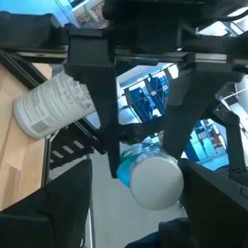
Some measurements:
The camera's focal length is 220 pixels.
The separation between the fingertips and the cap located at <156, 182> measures 16 mm.
